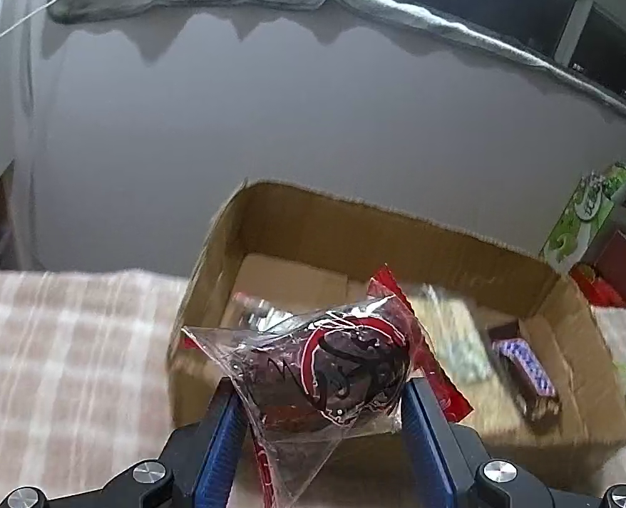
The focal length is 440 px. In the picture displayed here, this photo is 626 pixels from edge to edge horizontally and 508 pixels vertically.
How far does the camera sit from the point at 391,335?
0.115 m

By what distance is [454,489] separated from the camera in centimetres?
7.1

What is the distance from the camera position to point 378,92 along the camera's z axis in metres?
0.659

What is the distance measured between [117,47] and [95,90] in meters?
0.075

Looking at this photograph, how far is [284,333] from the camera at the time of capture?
0.378ft

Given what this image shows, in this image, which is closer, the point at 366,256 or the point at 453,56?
the point at 366,256

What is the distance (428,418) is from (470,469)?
0.019m

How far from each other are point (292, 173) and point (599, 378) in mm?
575

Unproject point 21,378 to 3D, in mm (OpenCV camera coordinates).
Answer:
(-162, 67, 196)

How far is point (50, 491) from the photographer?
156 mm

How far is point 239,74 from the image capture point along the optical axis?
604 millimetres

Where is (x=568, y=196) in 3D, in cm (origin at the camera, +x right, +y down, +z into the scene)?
(57.4, -13.7, 86.4)

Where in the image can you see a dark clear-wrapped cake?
[326, 372]

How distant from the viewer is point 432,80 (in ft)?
2.164

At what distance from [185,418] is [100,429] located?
5.2cm

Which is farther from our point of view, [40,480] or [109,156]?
[109,156]

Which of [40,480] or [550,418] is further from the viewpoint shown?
[550,418]

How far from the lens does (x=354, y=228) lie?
31.0cm
